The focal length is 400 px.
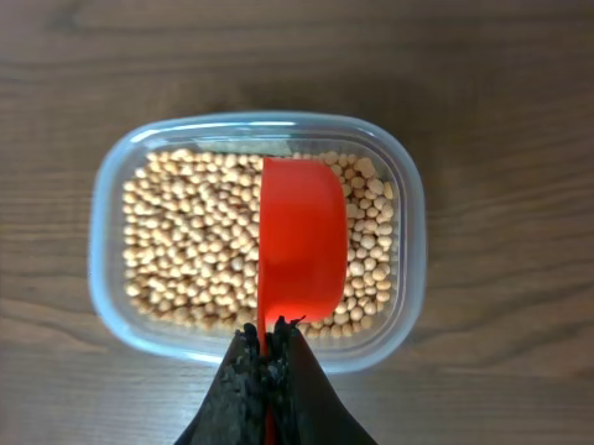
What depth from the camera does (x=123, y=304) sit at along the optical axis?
0.640 ft

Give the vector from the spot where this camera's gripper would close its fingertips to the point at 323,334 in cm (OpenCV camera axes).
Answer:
(2.2, 2.0, 10.2)

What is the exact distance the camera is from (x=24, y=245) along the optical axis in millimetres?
279

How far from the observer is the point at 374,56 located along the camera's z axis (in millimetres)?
258

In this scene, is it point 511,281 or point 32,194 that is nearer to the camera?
point 511,281

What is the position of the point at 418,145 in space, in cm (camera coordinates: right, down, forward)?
(7.3, -4.7, 25.2)

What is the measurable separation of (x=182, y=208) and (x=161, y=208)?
1.1 centimetres

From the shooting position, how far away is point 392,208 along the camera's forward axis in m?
0.196

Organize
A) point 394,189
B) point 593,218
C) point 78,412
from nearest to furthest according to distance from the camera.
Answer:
point 394,189, point 593,218, point 78,412

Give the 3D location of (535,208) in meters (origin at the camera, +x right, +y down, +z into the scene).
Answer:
(0.135, -0.008, 0.242)

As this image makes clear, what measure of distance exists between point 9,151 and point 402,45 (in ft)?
0.962

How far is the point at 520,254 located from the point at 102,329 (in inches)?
10.62

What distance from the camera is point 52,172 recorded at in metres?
0.280

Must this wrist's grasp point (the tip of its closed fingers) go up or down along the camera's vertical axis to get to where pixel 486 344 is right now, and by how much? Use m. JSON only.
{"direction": "down", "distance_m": 0.035}

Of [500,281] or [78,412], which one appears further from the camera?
[78,412]

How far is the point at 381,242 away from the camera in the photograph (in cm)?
19.7

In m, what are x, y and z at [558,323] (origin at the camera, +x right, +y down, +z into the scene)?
(0.144, 0.056, 0.237)

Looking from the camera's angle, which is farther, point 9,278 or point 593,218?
point 9,278

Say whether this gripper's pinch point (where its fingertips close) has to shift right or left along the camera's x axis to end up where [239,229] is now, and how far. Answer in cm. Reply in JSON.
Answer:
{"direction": "left", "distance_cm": 2.0}

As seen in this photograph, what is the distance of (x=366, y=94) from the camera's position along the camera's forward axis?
0.257 m

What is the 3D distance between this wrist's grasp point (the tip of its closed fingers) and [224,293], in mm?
111

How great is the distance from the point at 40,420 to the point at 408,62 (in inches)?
13.79

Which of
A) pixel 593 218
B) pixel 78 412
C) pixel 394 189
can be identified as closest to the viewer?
pixel 394 189

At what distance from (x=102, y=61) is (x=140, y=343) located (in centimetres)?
21.1

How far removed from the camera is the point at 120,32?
11.04 inches

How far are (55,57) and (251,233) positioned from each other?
22.3 cm

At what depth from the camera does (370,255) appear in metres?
0.198
